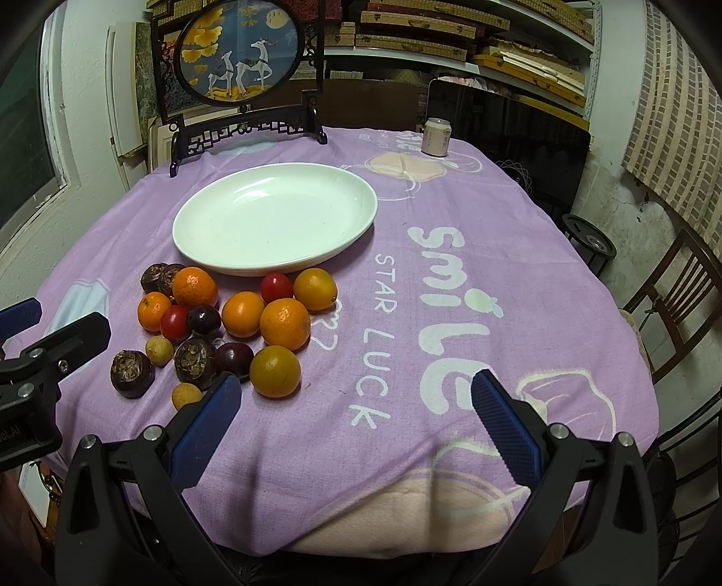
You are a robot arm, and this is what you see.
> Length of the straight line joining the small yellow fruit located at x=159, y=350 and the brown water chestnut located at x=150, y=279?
~0.099 meters
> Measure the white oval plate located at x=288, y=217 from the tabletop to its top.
~0.041 meters
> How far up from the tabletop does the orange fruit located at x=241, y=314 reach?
~0.029 meters
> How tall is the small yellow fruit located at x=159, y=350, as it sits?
~0.023 meters
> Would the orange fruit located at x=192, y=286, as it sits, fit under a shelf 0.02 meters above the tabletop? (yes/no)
No
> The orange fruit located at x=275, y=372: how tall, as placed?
~0.030 meters
